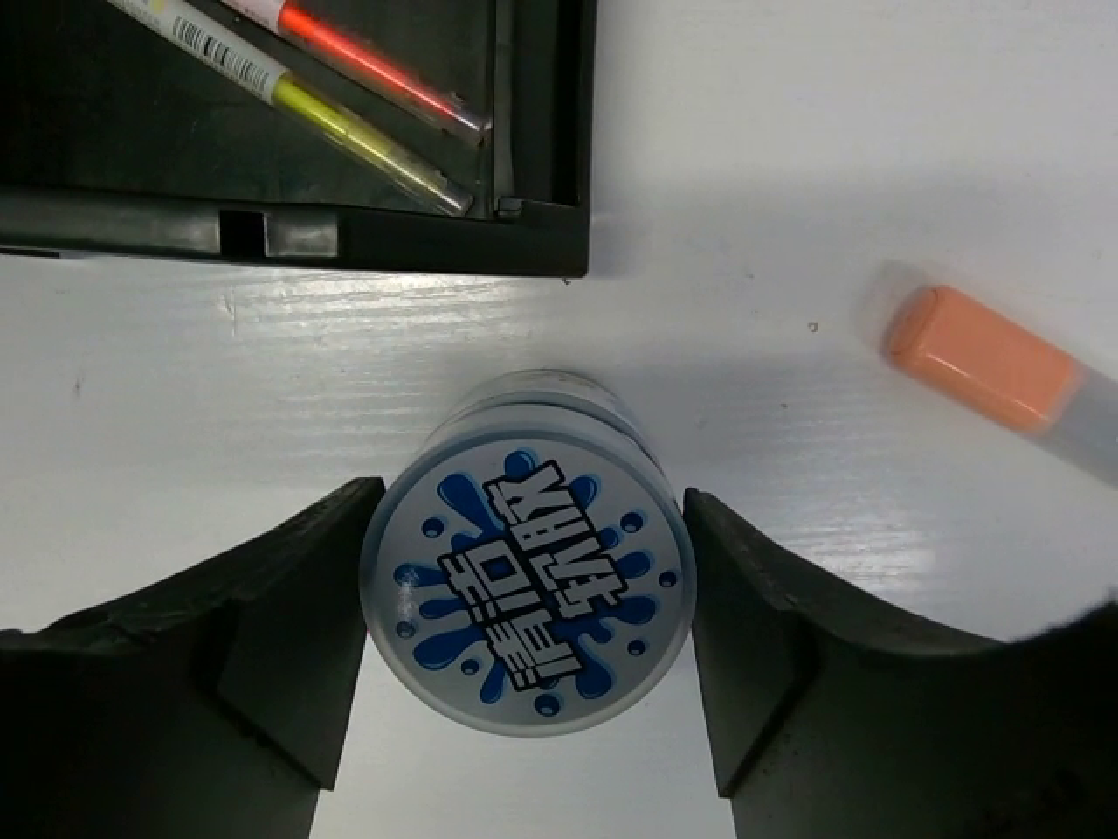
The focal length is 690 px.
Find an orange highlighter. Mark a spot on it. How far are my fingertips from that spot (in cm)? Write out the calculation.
Where the fingertips would meet: pixel (531, 502), depth ≈ 14.9 cm
Orange highlighter: pixel (949, 341), depth ≈ 17.1 cm
Ahead = object depth − fingertip depth = 17.1 − 14.9 = 2.2 cm
Right of the fingertips ≈ 10.4 cm
Down from the fingertips ≈ -3.8 cm
Straight-line distance = √(ahead² + right² + down²) = √(2.2² + 10.4² + (-3.8)²) = 11.3 cm
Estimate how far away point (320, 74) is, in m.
0.171
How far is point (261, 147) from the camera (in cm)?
17.7
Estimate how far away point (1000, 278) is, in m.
0.184
